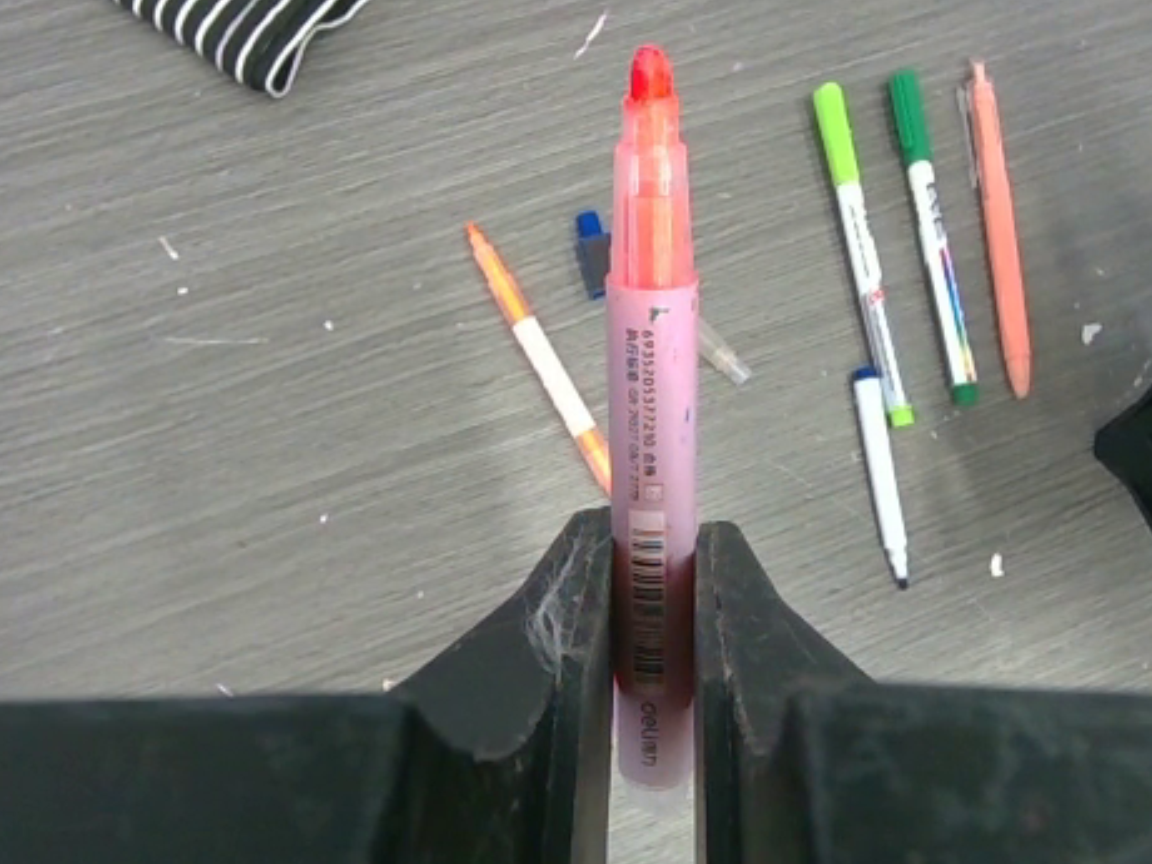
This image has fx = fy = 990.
[request] From end to end, how long is the pink pen, in centimetres?
[reply] Approx. 9.4 centimetres.
[request] Give your best guess for how wide the pink pen is. Measure in centimetres.
[reply] Approx. 1.0 centimetres.
